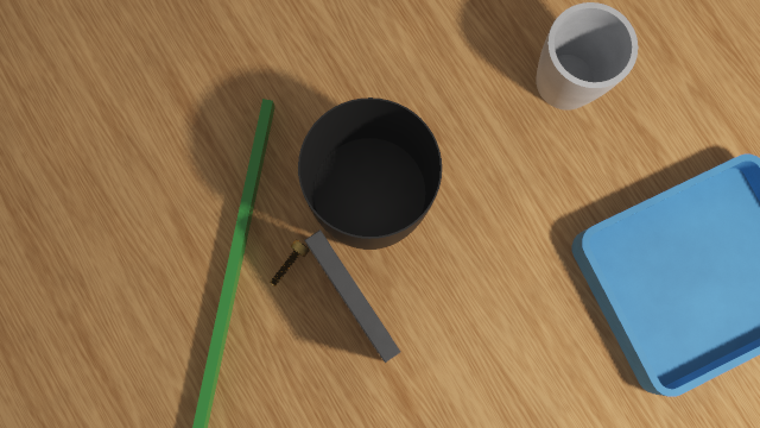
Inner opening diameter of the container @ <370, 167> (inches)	4.1
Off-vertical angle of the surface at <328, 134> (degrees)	2
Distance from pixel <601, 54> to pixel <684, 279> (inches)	8.1
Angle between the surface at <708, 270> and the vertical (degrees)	90
